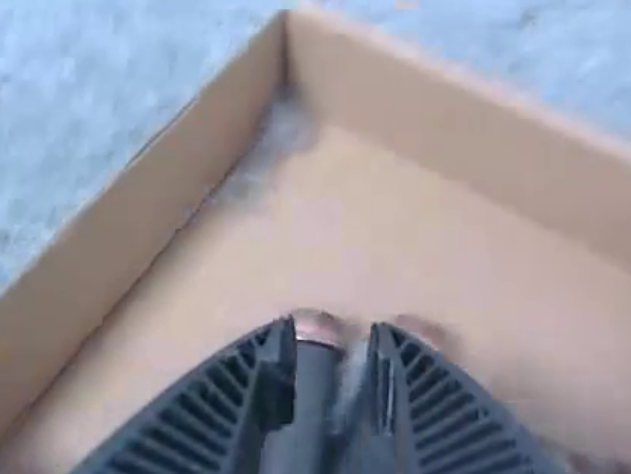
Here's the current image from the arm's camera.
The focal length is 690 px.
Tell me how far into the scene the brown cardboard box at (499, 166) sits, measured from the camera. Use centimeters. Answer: 19.0 cm.
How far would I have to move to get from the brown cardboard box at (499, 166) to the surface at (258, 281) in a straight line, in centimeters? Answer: 7.5 cm.
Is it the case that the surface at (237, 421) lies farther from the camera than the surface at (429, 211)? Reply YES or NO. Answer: NO.
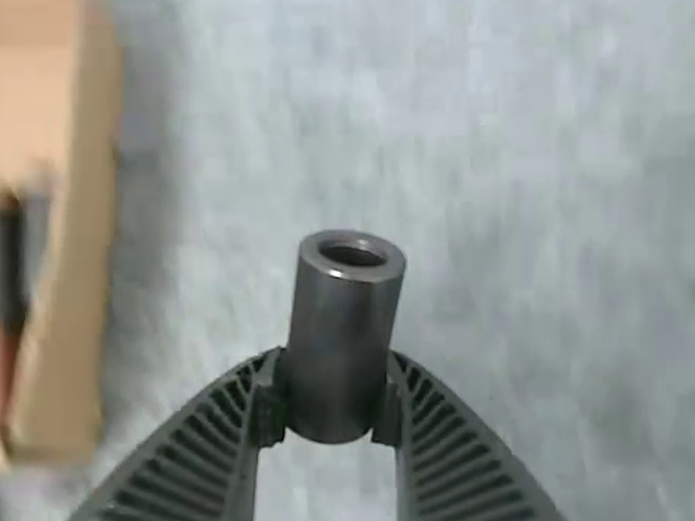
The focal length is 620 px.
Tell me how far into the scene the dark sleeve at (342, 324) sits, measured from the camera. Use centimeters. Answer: 10.4 cm.
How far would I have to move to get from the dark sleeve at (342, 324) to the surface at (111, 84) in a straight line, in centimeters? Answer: 15.3 cm.
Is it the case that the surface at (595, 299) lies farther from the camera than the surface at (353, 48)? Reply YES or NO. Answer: NO.
